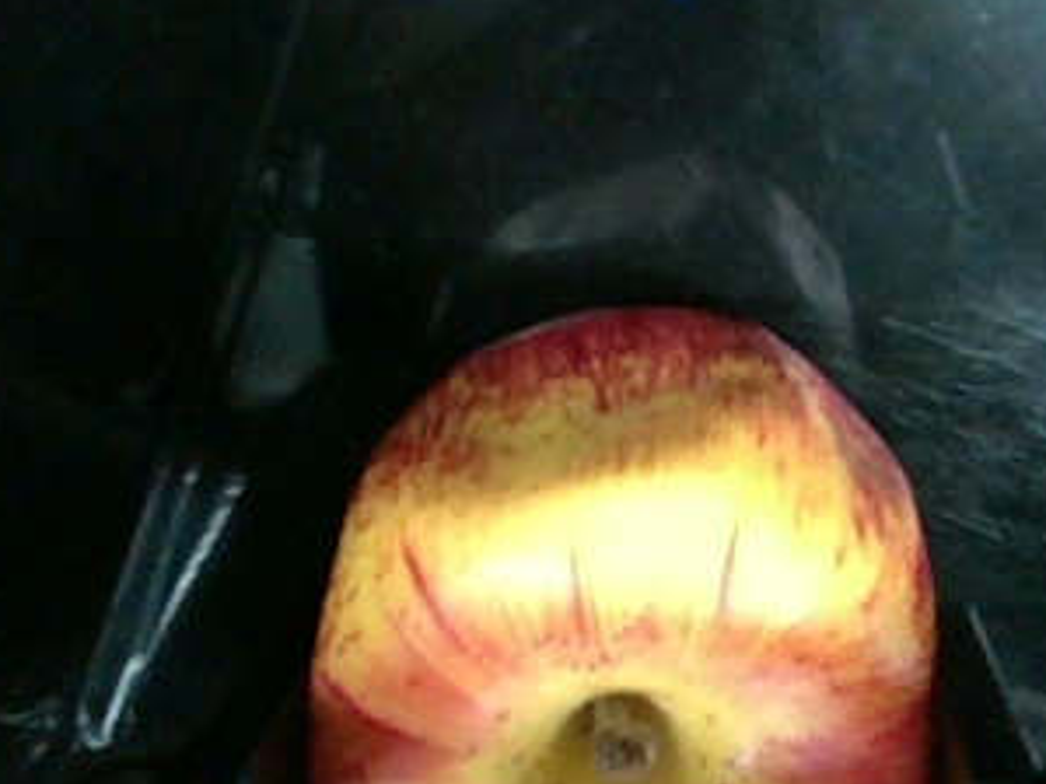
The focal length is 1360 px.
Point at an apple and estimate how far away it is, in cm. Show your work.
Pixel: (624, 656)
Edge pixels: (316, 665), (928, 665)
Size in the image = 928 - 316 = 612 px
Real size ≈ 5.8 cm
Depth = focal length · real size / size in the image = 1360 · 5.8 / 612 = 12.9 cm
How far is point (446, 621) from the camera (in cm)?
12.2
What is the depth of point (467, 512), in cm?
12.7
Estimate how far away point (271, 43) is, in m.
0.172
